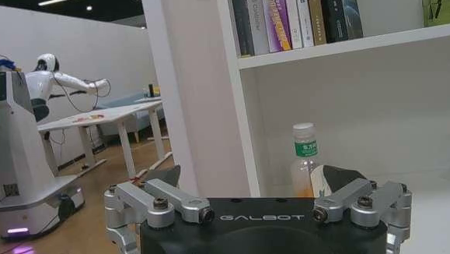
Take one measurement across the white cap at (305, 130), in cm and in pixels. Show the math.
True size ≈ 4.0 cm
Opposite edges: (293, 130), (315, 130)
Size in pixels = 315 - 293 = 22 px
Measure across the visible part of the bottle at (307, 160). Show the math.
True size ≈ 4.0 cm
Opposite edges: (294, 160), (316, 160)
Size in pixels = 316 - 294 = 22 px
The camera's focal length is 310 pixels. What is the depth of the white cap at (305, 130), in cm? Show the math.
Distance from the camera = focal length × true size / size in pixels = 310 × 4.0 / 22 = 56.4 cm
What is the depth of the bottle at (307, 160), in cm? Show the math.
Distance from the camera = focal length × true size / size in pixels = 310 × 4.0 / 22 = 56.4 cm
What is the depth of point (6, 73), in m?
2.272
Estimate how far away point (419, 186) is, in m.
0.681
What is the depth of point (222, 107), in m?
0.810
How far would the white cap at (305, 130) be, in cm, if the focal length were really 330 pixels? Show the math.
Distance from the camera = focal length × true size / size in pixels = 330 × 4.0 / 22 = 60.0 cm
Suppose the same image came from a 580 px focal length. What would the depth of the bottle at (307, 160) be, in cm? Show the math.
Distance from the camera = focal length × true size / size in pixels = 580 × 4.0 / 22 = 105.5 cm
